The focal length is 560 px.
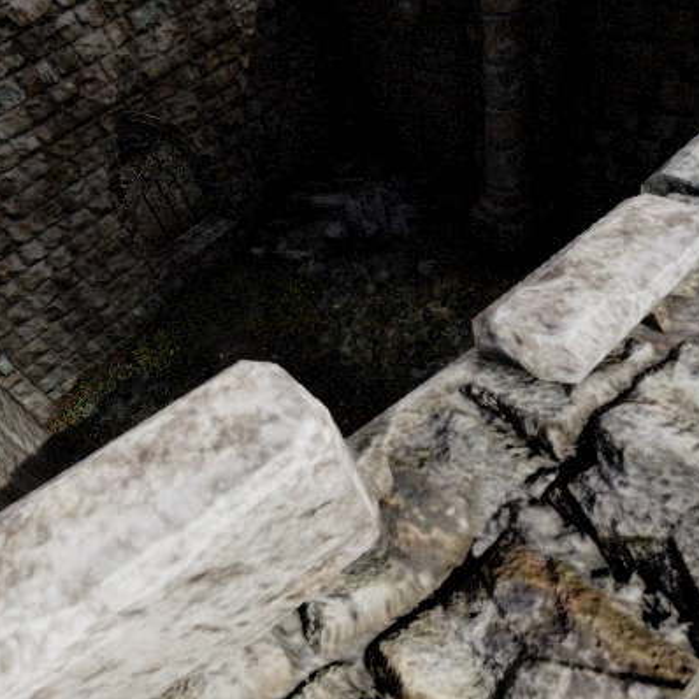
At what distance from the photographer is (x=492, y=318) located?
141 centimetres

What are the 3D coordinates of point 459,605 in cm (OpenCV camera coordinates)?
(18, 44, 112)

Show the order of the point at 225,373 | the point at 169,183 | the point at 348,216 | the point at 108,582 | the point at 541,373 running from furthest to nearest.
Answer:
the point at 169,183
the point at 348,216
the point at 541,373
the point at 225,373
the point at 108,582

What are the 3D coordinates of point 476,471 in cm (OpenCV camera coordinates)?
(26, 24, 128)

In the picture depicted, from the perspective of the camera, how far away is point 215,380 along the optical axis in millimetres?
948

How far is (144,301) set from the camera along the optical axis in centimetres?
1117

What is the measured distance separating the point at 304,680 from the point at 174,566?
36cm

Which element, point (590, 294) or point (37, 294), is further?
point (37, 294)

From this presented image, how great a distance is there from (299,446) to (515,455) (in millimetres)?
601

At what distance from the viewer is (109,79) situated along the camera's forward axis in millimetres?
8292

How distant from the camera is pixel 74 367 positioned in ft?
35.5

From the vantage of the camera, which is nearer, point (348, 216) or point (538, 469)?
point (538, 469)

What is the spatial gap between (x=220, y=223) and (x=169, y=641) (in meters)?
11.4

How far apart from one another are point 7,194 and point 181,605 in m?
9.57

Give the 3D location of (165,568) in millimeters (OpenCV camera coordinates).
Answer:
(-253, 290, 784)

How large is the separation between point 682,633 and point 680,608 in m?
0.04

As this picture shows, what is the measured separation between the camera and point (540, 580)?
1.12m

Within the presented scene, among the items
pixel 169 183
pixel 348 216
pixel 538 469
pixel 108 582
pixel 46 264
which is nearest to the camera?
pixel 108 582

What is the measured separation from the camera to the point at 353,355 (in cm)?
976

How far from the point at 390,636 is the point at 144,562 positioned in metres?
0.50

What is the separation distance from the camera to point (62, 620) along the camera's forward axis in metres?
0.74

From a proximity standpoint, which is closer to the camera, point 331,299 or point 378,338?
point 378,338

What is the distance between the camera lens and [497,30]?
23.8 feet
